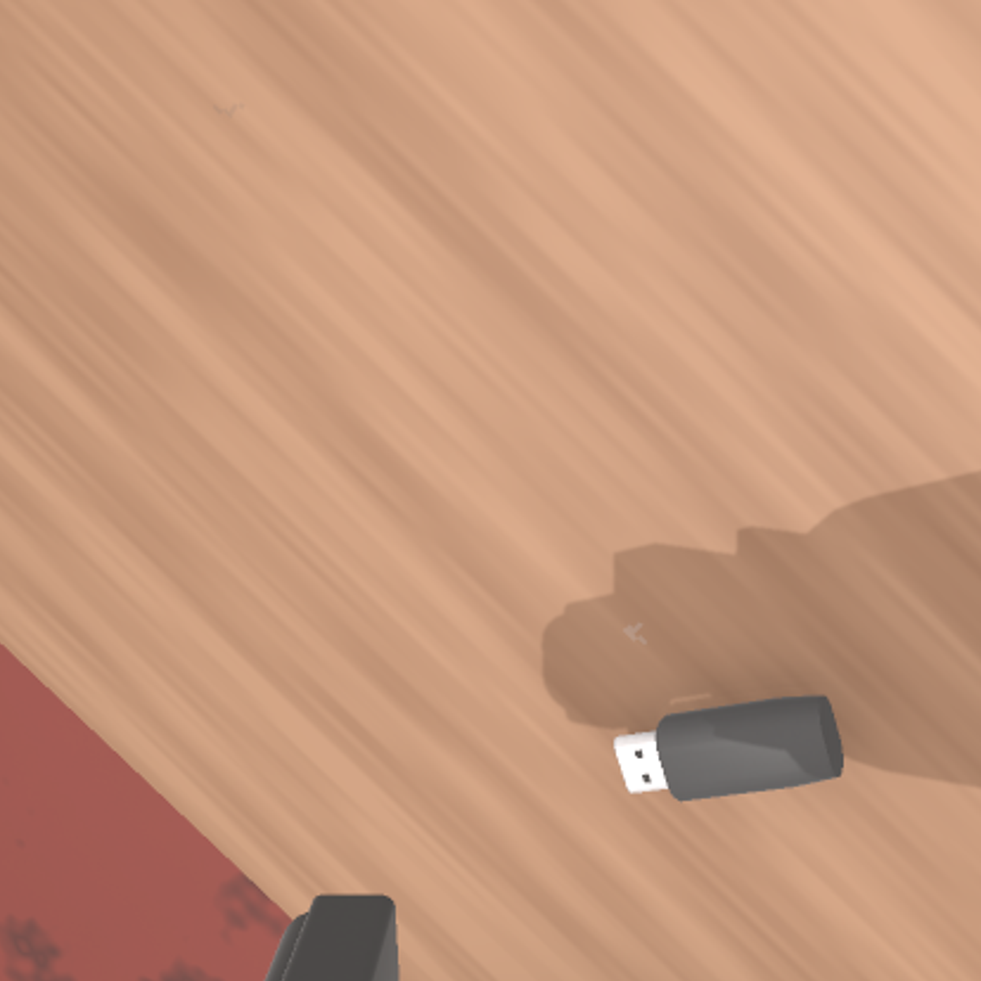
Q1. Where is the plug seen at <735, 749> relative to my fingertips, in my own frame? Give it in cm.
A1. Left: 1.5 centimeters, up: 0.2 centimeters and forward: 4.3 centimeters

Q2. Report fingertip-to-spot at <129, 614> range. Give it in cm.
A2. 13.1 centimeters

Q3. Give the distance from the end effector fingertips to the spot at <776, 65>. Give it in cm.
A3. 9.9 centimeters

